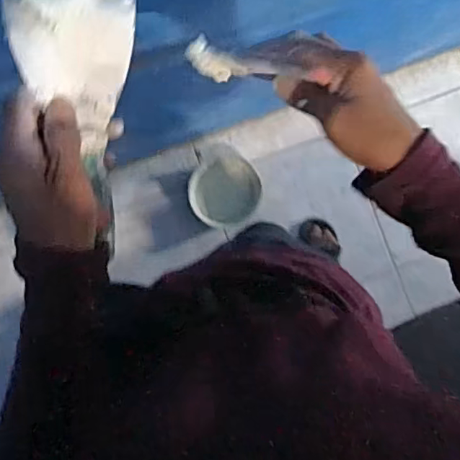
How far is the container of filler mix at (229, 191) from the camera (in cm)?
146.4
